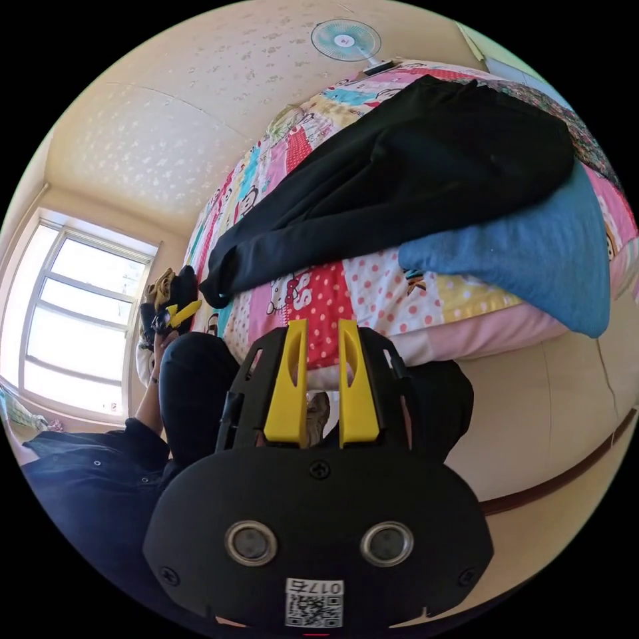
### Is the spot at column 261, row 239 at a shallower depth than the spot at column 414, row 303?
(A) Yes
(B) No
B

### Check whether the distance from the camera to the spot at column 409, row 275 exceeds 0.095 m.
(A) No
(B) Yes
B

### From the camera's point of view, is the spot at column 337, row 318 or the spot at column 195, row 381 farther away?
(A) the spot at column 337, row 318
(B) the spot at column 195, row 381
B

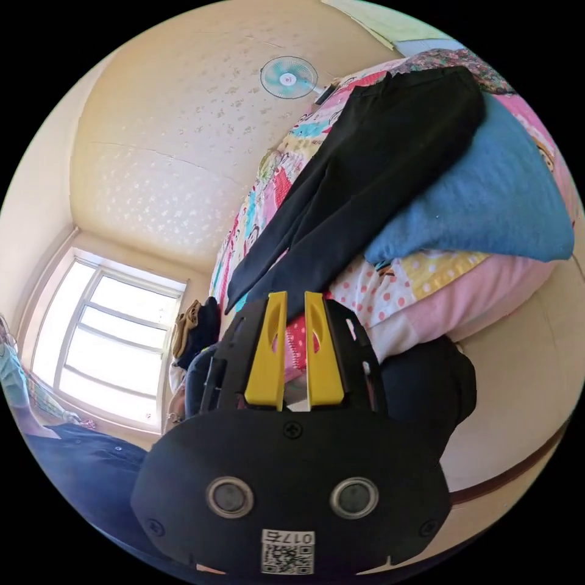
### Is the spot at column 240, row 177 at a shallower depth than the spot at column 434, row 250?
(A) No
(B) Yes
A

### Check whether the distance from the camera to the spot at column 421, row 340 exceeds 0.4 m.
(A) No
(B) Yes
A

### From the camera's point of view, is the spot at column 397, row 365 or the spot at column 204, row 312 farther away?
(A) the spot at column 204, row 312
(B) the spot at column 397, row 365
A

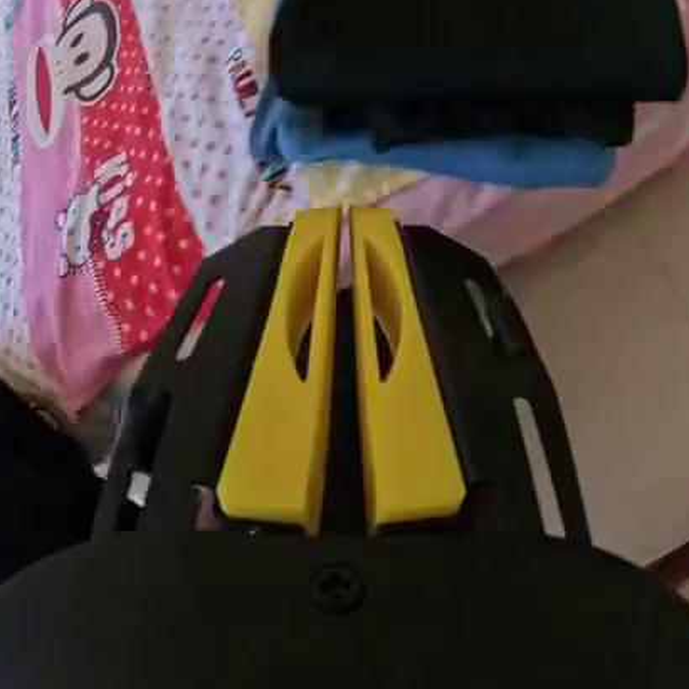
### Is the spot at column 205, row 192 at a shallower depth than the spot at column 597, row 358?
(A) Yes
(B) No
A

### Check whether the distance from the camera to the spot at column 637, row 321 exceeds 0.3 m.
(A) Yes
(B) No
A

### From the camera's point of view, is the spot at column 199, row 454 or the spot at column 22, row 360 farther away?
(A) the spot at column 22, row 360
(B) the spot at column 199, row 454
A

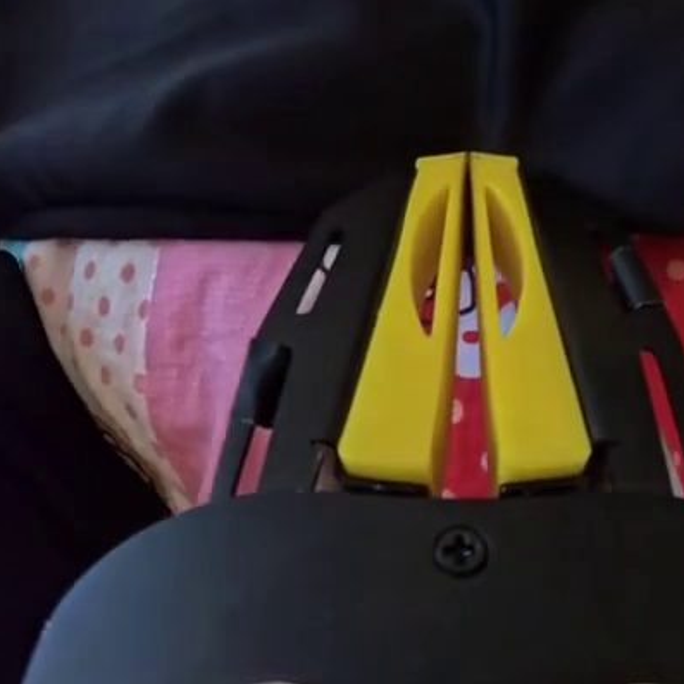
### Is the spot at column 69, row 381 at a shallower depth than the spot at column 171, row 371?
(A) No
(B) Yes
A

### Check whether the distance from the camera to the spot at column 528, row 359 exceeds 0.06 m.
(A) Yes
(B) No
A

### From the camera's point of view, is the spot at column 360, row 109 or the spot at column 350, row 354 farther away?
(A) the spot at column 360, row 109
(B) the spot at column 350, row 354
A

